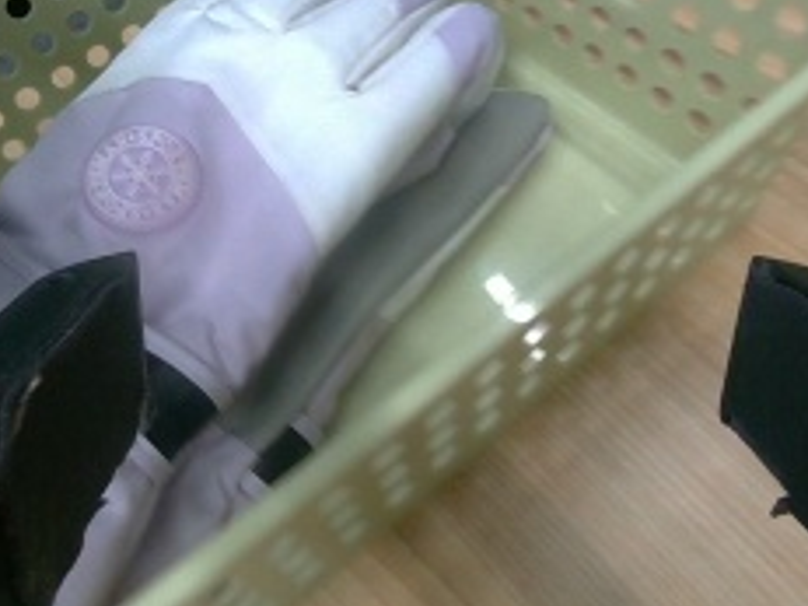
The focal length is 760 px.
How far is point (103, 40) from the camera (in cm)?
28.0
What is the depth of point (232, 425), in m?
0.215
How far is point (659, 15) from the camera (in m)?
0.231
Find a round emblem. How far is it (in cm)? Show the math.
Position in the image: (141, 173)
Opposite edges: (85, 178), (197, 178)
Size in the image = 197 - 85 = 112 px
Actual size ≈ 2.8 cm
Distance from the camera = focal length × actual size / size in the image = 760 × 2.8 / 112 = 19.0 cm
